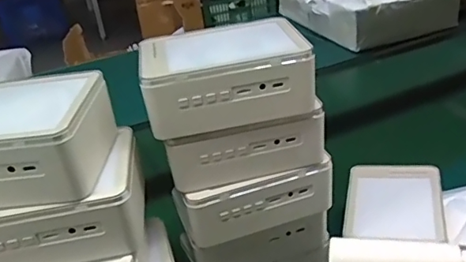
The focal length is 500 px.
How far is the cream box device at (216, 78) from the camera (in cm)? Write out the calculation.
Opposite edges: (140, 89), (314, 60)
Real size ≈ 15.5 cm
Size in the image = √((314 − 140)² + (89 − 60)²) = 176 px
Depth = focal length × real size ÷ size in the image = 500 × 15.5 ÷ 176 = 44.0 cm
